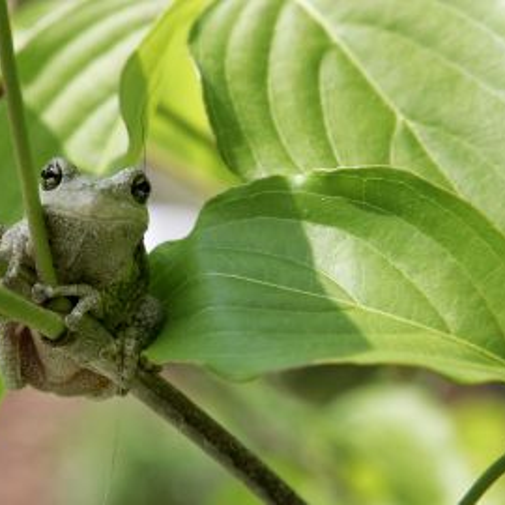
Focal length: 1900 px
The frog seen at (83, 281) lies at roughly 320 millimetres from the camera.
